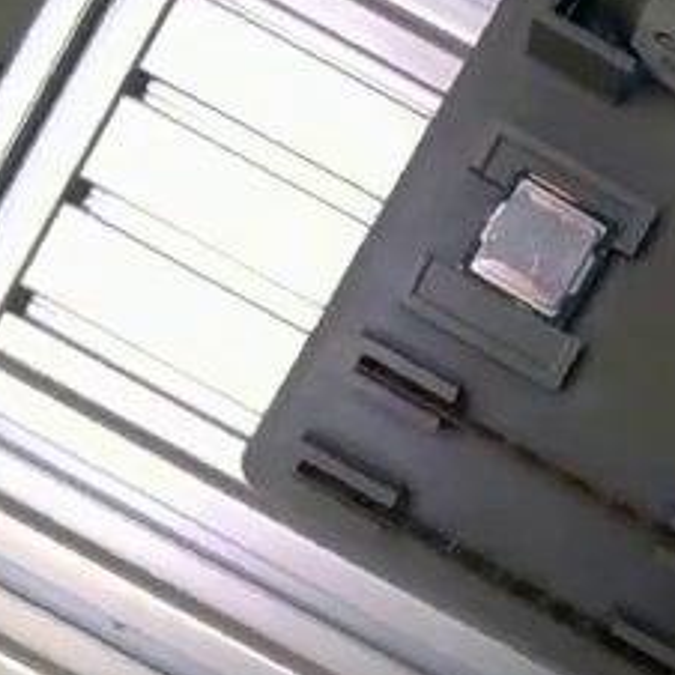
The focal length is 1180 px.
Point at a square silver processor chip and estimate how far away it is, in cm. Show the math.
Pixel: (539, 243)
Opposite edges: (488, 218), (589, 277)
Size in the image = sqrt((589 - 488)^2 + (277 - 218)^2) = 117 px
Physical size: about 3.5 cm
Distance = focal length * physical size / size in the image = 1180 * 3.5 / 117 = 35.3 cm
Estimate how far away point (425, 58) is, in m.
0.375
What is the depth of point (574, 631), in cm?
36.6
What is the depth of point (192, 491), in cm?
37.6
